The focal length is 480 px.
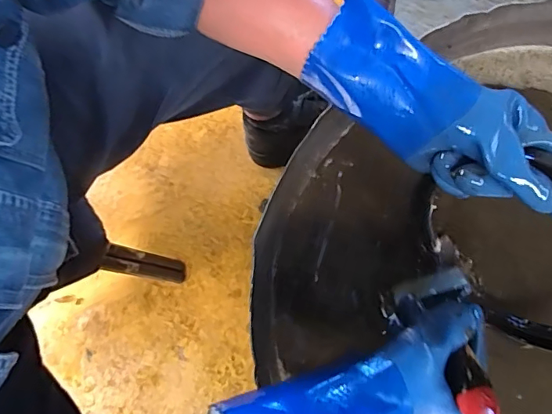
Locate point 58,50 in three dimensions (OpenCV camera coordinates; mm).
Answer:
(-174, -128, 405)

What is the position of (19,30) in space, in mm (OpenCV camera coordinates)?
(-143, -101, 285)

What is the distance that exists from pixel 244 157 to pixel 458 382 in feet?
1.870

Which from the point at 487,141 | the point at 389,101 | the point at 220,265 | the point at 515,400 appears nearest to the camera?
the point at 487,141

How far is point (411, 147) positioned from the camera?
335 mm

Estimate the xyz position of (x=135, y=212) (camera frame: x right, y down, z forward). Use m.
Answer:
(-0.228, 0.005, 0.835)

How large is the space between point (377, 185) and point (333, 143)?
0.204 feet

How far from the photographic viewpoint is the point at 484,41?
0.458m

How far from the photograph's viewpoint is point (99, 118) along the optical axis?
46.1cm

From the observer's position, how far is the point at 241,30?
334mm

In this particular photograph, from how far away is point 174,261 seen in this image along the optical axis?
0.774 metres

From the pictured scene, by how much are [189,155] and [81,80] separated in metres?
0.416

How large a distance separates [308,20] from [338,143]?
0.180m

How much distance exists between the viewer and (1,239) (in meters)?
0.264

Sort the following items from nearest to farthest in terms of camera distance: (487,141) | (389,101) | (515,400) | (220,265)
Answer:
(487,141) → (389,101) → (515,400) → (220,265)

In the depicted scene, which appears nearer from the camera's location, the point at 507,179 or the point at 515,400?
the point at 507,179

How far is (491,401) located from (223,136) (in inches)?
24.96

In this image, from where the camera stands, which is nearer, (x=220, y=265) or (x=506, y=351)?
(x=506, y=351)

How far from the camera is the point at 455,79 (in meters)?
0.310

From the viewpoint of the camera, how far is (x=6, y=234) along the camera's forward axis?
0.884 feet

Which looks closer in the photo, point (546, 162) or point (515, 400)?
point (546, 162)

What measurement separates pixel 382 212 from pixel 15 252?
310 millimetres

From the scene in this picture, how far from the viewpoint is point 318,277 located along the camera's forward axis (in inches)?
18.49
